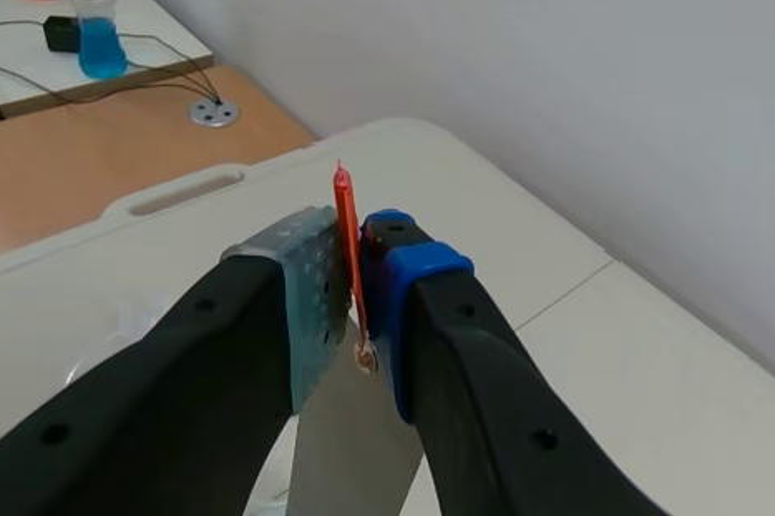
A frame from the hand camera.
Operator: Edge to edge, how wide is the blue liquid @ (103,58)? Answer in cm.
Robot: About 6.0 cm
